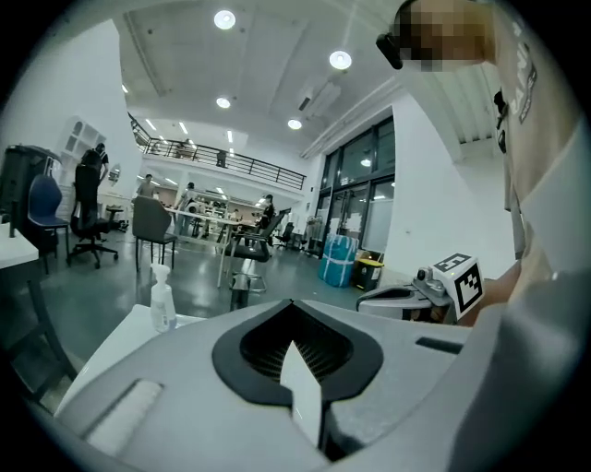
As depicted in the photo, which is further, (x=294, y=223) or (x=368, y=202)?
(x=294, y=223)

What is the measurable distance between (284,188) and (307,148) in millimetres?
2222

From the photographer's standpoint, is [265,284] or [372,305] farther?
[265,284]

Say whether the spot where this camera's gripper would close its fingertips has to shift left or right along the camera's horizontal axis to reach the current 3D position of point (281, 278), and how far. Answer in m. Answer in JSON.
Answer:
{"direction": "left", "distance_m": 0.209}

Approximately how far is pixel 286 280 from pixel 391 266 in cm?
192.6

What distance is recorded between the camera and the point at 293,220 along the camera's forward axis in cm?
671.5

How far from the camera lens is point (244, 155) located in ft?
18.49

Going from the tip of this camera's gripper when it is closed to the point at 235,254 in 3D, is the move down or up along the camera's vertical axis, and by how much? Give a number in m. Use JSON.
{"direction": "down", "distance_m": 0.179}

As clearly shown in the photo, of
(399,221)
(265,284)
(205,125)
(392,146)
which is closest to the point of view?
(265,284)

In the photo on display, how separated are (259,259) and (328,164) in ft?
18.40

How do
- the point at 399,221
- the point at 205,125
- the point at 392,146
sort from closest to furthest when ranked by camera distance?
the point at 399,221, the point at 392,146, the point at 205,125

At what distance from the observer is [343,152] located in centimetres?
476.0

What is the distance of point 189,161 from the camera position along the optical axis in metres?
4.31

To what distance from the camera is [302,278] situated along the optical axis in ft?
8.11

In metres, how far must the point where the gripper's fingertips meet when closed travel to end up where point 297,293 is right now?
1.87

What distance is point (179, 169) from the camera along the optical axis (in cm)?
421.5

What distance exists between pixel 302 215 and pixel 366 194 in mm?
3234

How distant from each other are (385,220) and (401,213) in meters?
0.69

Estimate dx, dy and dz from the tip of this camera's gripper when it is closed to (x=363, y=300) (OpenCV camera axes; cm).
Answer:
(9.9, 5.0, 7.8)

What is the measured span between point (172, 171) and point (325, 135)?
6.20 meters

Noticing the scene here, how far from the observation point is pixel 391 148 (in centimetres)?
288.5

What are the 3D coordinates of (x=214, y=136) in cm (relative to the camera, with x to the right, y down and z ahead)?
(-377.2, -464.3, 541.9)

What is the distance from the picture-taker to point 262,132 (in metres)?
5.41

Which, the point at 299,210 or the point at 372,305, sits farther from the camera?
the point at 299,210

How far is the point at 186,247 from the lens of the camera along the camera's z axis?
2481 millimetres

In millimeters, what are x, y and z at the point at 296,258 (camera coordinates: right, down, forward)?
(109, 792, 4296)

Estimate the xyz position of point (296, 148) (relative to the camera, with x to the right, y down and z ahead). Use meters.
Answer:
(0.179, -4.270, 6.438)
